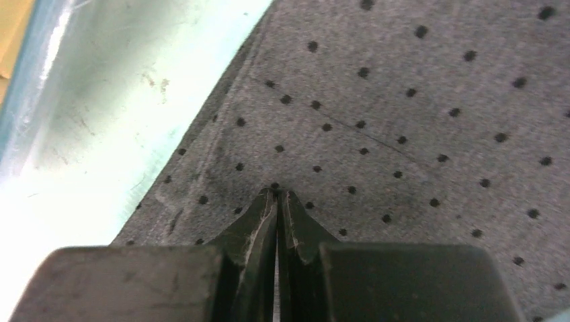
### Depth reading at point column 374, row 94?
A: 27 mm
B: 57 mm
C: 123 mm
C: 123 mm

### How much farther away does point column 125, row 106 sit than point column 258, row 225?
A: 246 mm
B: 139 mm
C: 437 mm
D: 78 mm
D: 78 mm

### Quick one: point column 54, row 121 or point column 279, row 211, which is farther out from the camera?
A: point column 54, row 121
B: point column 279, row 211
A: point column 54, row 121

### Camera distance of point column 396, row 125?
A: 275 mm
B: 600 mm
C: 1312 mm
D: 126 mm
D: 126 mm

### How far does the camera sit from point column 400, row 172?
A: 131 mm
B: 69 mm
A: 131 mm

